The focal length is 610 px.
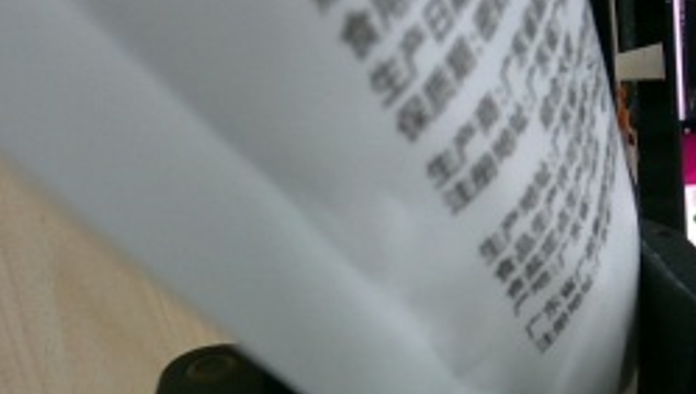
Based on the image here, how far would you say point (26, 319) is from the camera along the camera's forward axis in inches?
7.43

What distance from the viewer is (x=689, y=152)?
263.7 centimetres

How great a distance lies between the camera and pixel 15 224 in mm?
189

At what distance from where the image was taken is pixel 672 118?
266.2 cm

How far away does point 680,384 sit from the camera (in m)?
0.07

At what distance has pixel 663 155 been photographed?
2.70 meters

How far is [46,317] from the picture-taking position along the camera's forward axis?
194 millimetres

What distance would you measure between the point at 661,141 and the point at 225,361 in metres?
3.03

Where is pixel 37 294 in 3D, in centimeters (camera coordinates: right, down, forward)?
(-9.0, 2.9, 19.2)

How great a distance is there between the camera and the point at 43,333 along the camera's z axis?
0.19m

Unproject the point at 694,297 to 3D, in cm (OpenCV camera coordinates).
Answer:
(4.4, 1.3, 7.1)
